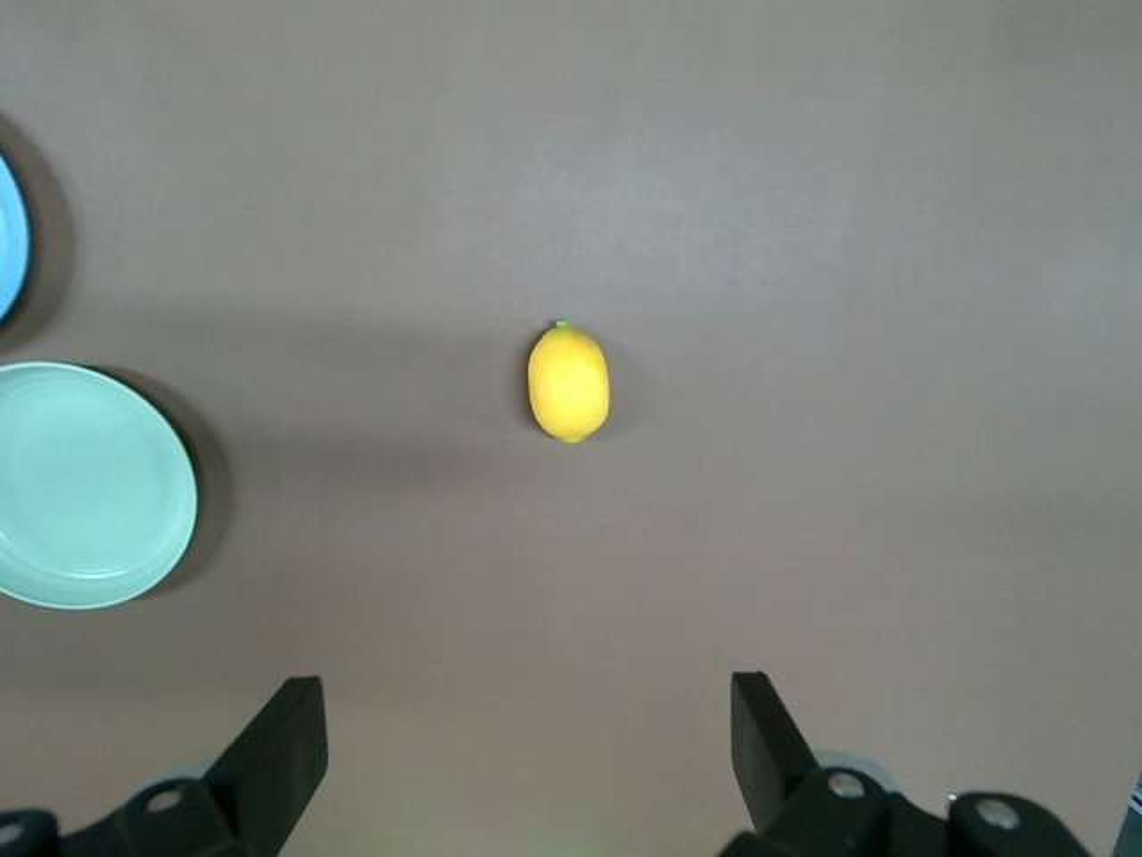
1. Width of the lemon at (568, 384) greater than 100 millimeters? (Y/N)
N
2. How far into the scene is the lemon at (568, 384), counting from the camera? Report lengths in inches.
The camera is 19.7 inches from the lemon at (568, 384).
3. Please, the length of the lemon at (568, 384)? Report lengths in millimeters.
About 90 millimeters.
